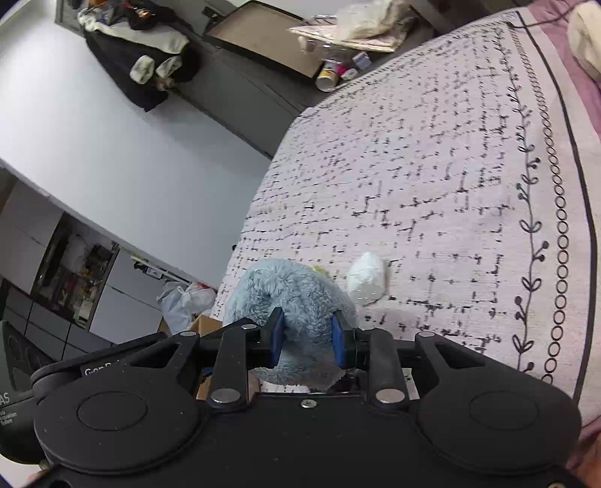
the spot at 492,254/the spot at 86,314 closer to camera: The spot at 492,254
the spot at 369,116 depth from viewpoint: 18.0 inches
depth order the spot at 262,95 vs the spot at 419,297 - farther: The spot at 262,95
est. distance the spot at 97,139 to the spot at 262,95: 36.8 inches
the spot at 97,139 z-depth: 42.8 inches
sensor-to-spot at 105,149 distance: 44.4 inches
